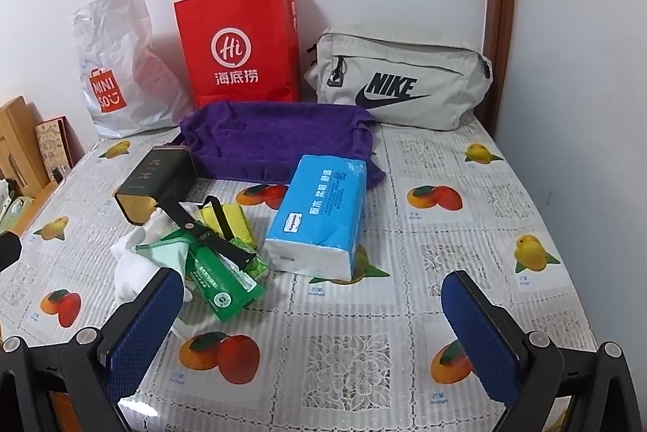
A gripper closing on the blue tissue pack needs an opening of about 90mm.
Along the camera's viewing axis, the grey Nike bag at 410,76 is 542mm out.
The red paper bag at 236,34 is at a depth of 545mm.
